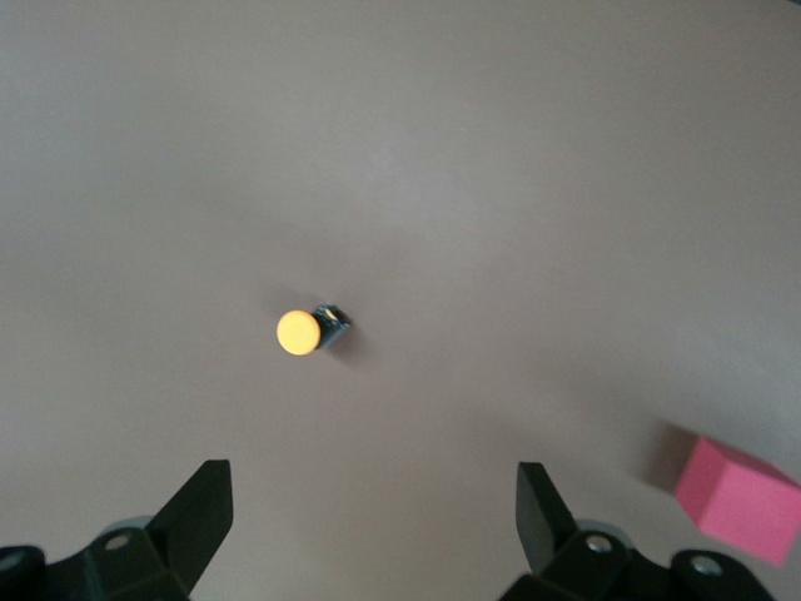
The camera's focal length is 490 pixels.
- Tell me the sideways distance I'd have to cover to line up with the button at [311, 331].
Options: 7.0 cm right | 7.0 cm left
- 7.0 cm left
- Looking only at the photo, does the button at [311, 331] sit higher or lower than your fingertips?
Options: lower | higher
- higher
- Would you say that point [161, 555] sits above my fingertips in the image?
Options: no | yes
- no
